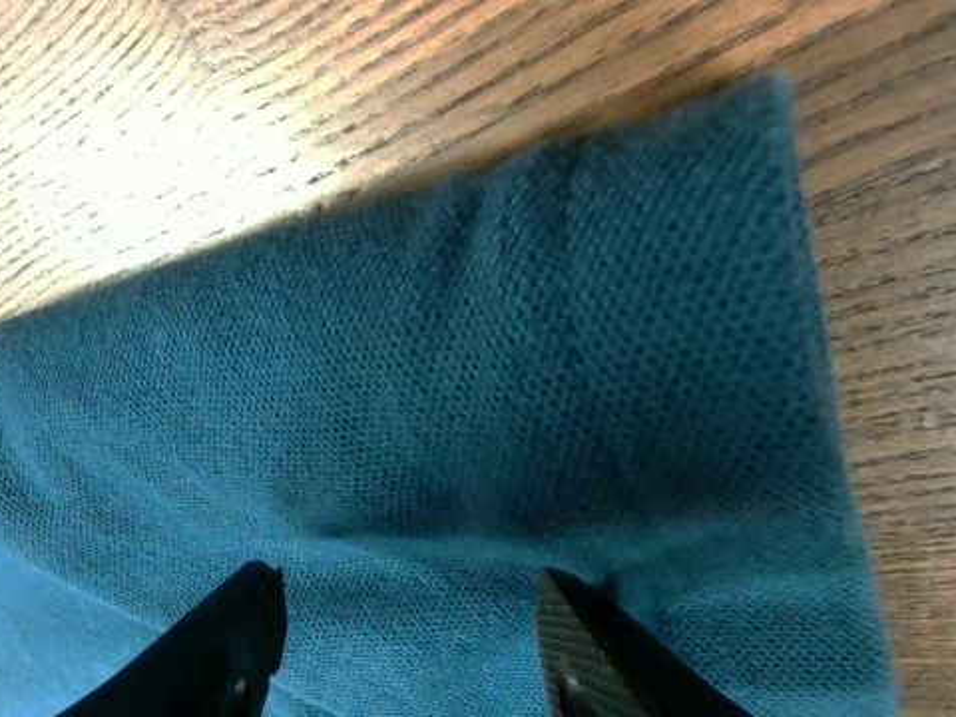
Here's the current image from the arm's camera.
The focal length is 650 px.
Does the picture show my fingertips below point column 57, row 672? No
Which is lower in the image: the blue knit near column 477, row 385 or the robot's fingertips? The robot's fingertips
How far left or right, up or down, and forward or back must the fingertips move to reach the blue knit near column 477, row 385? Right 1cm; up 3cm; forward 0cm
